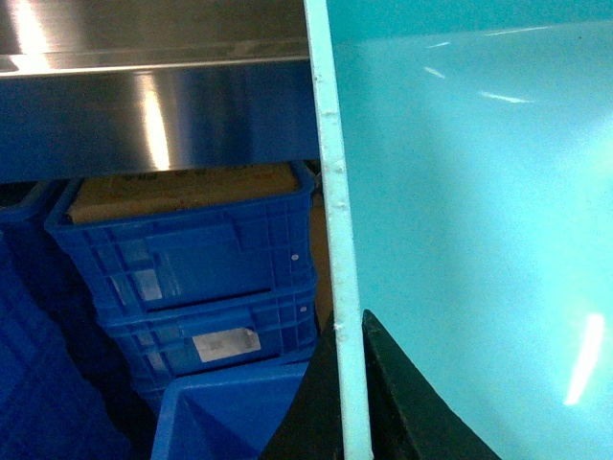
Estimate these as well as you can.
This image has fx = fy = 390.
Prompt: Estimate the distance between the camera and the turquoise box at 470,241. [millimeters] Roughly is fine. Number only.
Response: 167

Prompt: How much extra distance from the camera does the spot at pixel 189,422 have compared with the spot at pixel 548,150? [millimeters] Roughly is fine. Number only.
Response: 275

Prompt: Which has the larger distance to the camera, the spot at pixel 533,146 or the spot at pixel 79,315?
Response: spot at pixel 79,315

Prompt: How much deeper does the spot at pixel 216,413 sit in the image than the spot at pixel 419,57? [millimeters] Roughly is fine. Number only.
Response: 282

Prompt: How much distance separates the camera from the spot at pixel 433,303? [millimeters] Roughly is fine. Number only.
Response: 160

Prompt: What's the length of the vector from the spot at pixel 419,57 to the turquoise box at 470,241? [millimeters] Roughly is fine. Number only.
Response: 88

